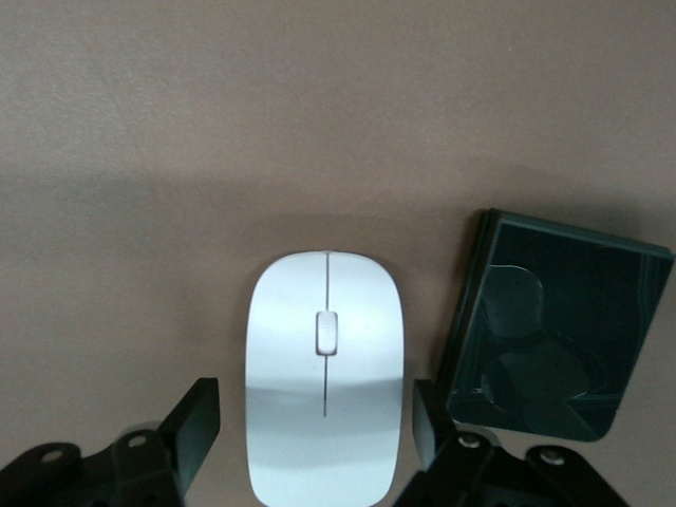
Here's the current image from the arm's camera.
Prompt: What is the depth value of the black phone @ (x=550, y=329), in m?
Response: 0.154 m.

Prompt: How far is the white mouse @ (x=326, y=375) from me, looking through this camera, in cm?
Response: 14.3 cm.

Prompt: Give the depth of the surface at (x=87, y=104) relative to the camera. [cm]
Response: 14.0 cm.

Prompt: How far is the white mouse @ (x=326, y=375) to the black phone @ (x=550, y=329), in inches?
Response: 3.4 in.

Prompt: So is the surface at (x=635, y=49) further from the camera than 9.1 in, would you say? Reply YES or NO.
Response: NO.

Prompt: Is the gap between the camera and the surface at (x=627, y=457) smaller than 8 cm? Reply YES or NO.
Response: NO.

